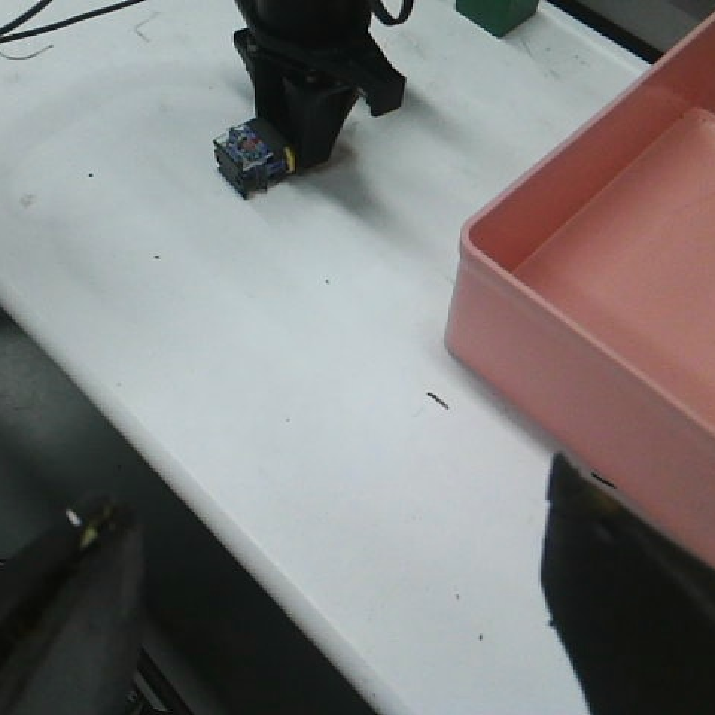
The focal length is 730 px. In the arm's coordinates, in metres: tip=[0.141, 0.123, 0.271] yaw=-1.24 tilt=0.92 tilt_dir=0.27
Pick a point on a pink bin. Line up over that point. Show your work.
Pink bin: pixel (630, 291)
Spot straight below the gripper: (299, 713)
Gap right in the image: about 0.203 m
Gap up in the image: about 0.233 m
Image right, in the arm's axes = (cos(yaw), sin(yaw)) = (cos(-1.24), sin(-1.24)) = (0.325, -0.946)
Image up, in the arm's axes = (-sin(yaw), cos(yaw)) = (0.946, 0.325)
Move = gap right * image right + gap up * image up = 0.203 * (0.325, -0.946) + 0.233 * (0.946, 0.325) = (0.286, -0.116) m
New position = tip + move = (0.141, 0.123) + (0.286, -0.116) = (0.427, 0.007) m
Distance to move = sqrt(0.286^2 + (-0.116)^2) = 0.309 m
Lined up to begin with (within 0.02 m)? 0.309 >= 0.02, so no
